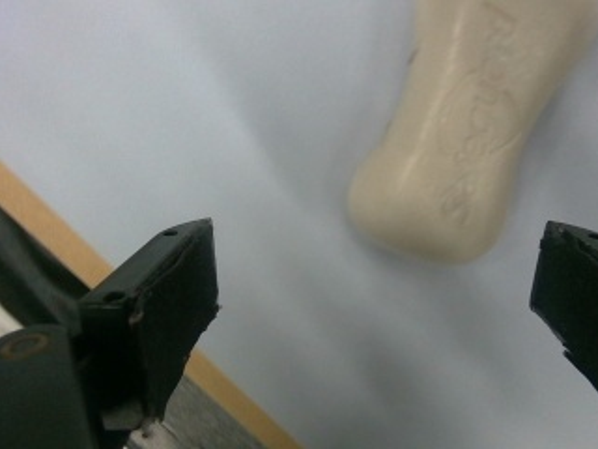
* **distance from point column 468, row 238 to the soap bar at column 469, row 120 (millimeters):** 35
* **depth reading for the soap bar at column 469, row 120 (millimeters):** 108
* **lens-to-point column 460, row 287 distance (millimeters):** 159
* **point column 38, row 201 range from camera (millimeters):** 168
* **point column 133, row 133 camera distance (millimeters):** 154
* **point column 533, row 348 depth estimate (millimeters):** 164
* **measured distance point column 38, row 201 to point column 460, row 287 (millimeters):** 171
